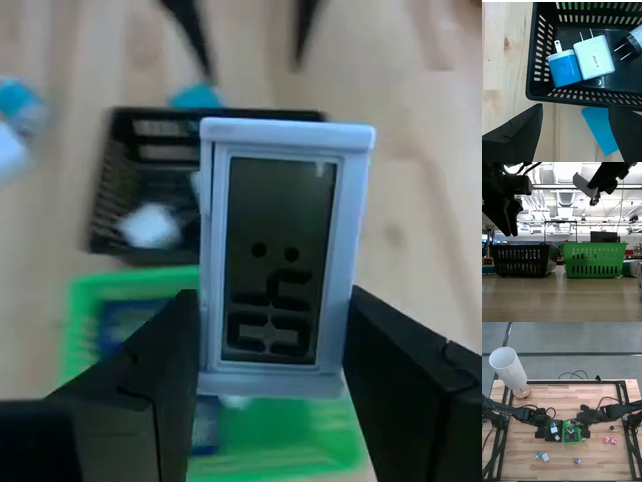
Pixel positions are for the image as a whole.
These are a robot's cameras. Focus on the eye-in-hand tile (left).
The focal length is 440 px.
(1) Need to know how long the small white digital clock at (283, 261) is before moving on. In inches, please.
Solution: 2.3 in
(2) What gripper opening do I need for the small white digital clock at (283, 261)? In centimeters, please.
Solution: 3.2 cm
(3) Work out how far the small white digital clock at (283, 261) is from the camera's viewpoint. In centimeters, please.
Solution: 9.2 cm
